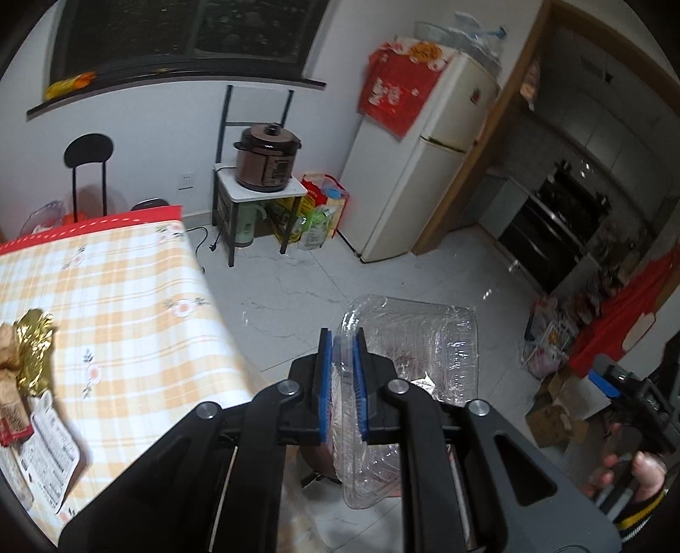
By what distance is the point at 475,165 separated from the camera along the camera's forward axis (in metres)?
1.42

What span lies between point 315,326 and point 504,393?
49.58 inches

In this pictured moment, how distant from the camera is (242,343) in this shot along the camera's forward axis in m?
1.06

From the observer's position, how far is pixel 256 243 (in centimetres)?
149.8

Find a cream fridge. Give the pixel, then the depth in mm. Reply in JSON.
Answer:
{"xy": [417, 179], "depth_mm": 1283}

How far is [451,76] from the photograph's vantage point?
86.4 centimetres

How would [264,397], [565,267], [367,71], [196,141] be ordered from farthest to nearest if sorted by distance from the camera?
[565,267] > [367,71] > [196,141] > [264,397]

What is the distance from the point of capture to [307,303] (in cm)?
133.2

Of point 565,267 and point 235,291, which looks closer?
point 235,291

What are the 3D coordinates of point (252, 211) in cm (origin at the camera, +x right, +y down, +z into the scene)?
(-46.7, -32.8, 131.3)

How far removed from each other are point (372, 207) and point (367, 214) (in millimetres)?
57

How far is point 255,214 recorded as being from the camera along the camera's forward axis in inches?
52.78

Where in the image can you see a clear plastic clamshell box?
(417, 340)

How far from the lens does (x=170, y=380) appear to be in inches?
9.33

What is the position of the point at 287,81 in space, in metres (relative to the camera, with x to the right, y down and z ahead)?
(-0.276, -0.992, 1.070)

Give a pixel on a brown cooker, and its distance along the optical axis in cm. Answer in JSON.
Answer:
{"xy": [266, 158], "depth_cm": 97.4}

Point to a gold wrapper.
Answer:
[36, 349]

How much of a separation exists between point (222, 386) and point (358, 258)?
4.884 ft

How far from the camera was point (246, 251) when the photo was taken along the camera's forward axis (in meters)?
1.43

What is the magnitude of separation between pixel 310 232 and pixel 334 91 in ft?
2.85

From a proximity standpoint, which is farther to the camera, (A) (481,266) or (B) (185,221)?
(A) (481,266)

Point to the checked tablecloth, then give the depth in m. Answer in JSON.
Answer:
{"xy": [128, 298], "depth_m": 0.287}
